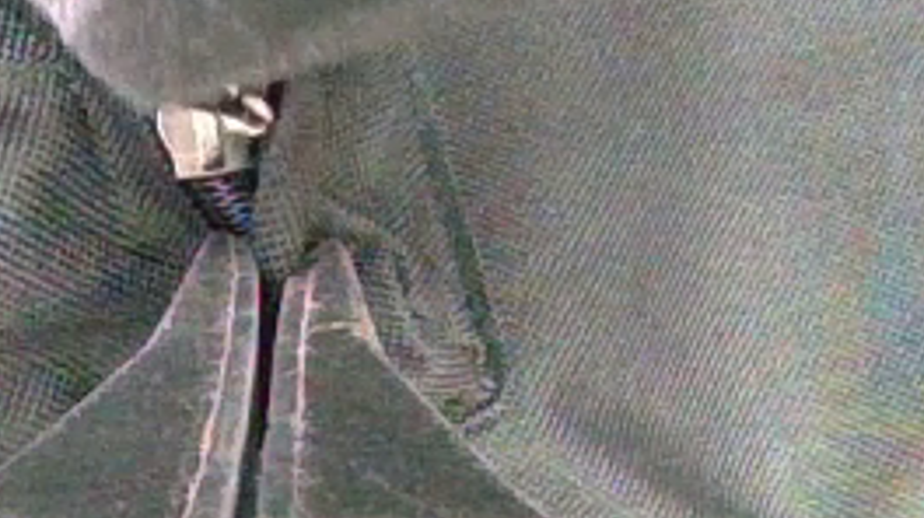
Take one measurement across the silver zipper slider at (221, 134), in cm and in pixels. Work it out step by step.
Actual size ≈ 1.2 cm
Opposite edges: (166, 149), (274, 120)
Apparent size = √((274 − 166)² + (149 − 120)²) = 112 px
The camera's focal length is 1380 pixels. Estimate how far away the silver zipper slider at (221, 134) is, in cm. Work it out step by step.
Depth = focal length × actual size / apparent size = 1380 × 1.2 / 112 = 14.8 cm
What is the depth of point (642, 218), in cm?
18.0
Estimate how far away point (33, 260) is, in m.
0.144
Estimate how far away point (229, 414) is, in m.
0.098
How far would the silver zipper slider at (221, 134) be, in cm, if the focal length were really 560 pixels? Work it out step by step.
Depth = focal length × actual size / apparent size = 560 × 1.2 / 112 = 6.0 cm
